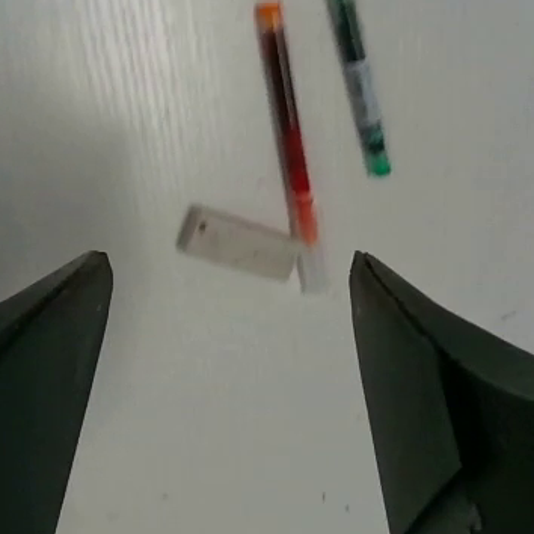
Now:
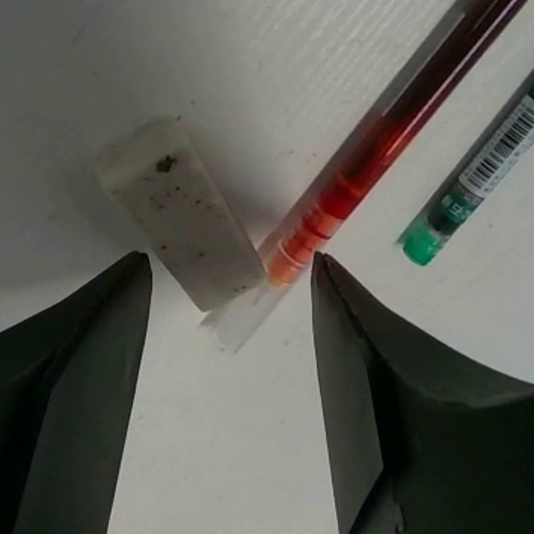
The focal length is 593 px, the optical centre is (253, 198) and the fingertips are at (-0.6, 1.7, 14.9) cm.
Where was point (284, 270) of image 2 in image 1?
[309, 232]
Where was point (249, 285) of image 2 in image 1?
[296, 252]
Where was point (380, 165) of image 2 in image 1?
[300, 153]
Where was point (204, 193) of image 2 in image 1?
[229, 227]
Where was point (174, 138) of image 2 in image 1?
[199, 215]
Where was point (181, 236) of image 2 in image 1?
[238, 251]
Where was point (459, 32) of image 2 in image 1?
[276, 80]
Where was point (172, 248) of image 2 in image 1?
[239, 259]
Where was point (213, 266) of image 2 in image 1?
[267, 255]
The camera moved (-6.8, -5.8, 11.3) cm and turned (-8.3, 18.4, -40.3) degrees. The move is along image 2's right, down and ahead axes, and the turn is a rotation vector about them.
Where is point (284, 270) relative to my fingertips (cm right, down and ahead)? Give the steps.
Same point in image 1: (309, 232)
Lens distortion: small
With the camera's turn undone = (309, 232) rotated by (8.3, -18.4, 40.3) degrees = (125, 115)
Shift in x = 125 - 284 = -159 px
Pixels from centre = 125 - 253 = -128 px
Depth = (focal length * move right - pixels from centre * move ahead) / shift = (593 * (-6.8) - (-128) * 11.3) / (-159) = (-4032.4 - (-1446.4)) / (-159) = -2586 / (-159) = 16.3 cm
Right of the camera = (x - centre x) * depth / focal length = (284 - 253) * 16.3 / 593 = 0.9 cm
Down from the camera = (y - centre y) * depth / focal length = (270 - 198) * 16.3 / 593 = 2.0 cm
Offset = (right, down, depth) - fingertips = (0.9, 2.0, 16.3) - (-0.6, 1.7, 14.9) = (1.5, 0.3, 1.4) cm
Between the fingers? maybe
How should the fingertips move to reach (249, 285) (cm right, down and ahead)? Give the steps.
Same point in image 1: (296, 252)
Lens distortion: small
With the camera's turn undone = (296, 252) rotated by (8.3, -18.4, 40.3) degrees = (101, 122)
Shift in y = 122 - 285 = -163 px
Pixels from centre = 122 - 198 = -76 px
Depth = (focal length * move down - pixels from centre * move ahead) / shift = (593 * (-5.8) - (-76) * 11.3) / (-163) = (-3439.4 - (-858.8)) / (-163) = -2580.6 / (-163) = 15.8 cm
Right of the camera = (x - centre x) * depth / focal length = (249 - 253) * 15.8 / 593 = -0.1 cm
Down from the camera = (y - centre y) * depth / focal length = (285 - 198) * 15.8 / 593 = 2.3 cm
Offset = (right, down, depth) - fingertips = (-0.1, 2.3, 15.8) - (-0.6, 1.7, 14.9) = (0.5, 0.6, 0.9) cm
Between the fingers? maybe
